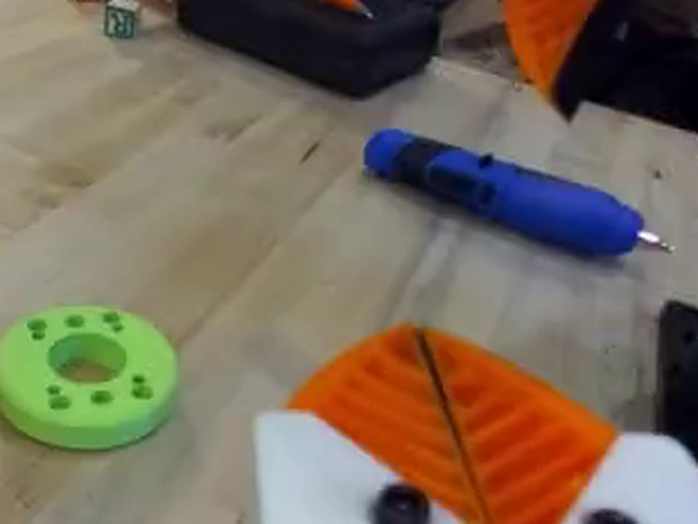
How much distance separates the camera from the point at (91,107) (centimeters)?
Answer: approximately 66.2 centimeters
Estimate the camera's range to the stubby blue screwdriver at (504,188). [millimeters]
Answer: approximately 625 millimeters
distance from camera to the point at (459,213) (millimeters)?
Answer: approximately 647 millimeters
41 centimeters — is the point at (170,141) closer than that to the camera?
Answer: nope
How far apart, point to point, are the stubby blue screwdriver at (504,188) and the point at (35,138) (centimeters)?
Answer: approximately 34.8 centimeters
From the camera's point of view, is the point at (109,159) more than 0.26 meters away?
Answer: yep
